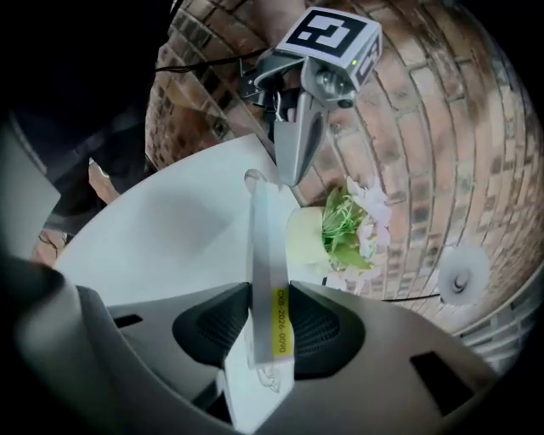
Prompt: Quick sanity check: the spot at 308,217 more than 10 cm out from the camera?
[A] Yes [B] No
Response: [A] Yes

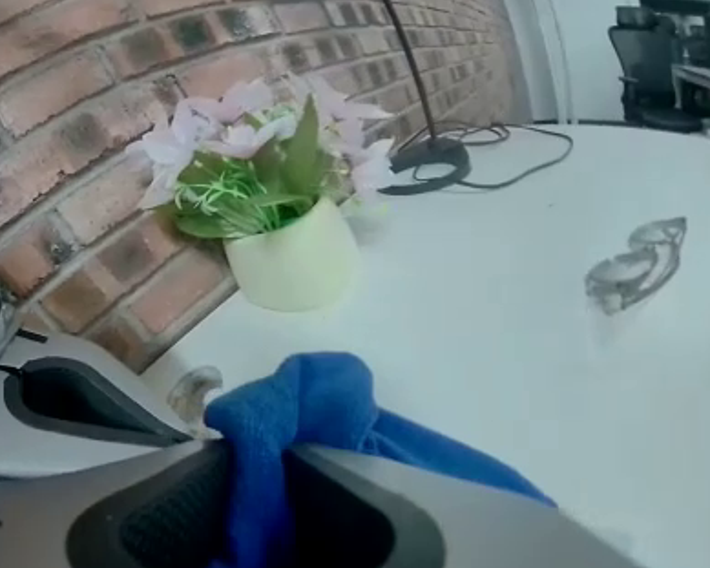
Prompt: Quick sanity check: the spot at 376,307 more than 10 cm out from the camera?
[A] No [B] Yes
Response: [B] Yes

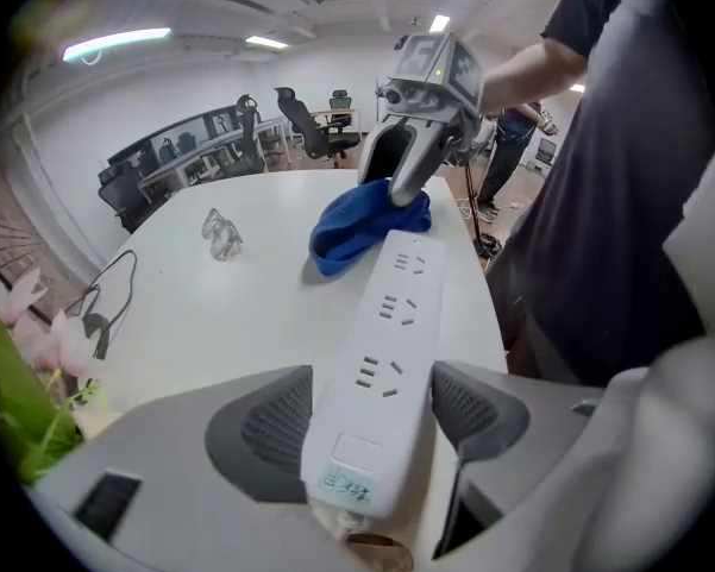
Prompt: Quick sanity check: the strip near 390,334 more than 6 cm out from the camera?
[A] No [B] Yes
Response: [B] Yes

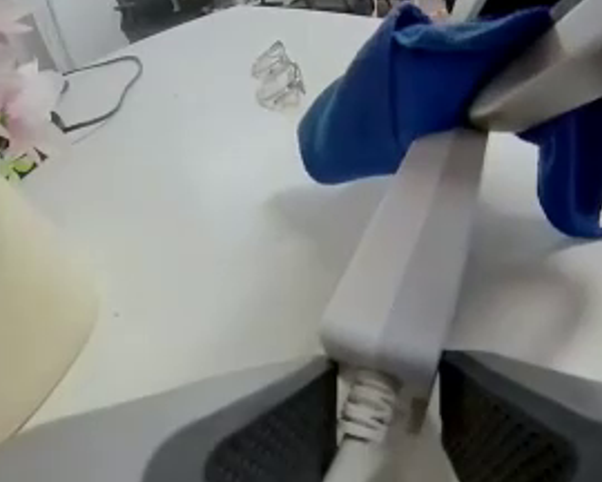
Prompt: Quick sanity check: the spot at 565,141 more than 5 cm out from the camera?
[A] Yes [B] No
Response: [A] Yes

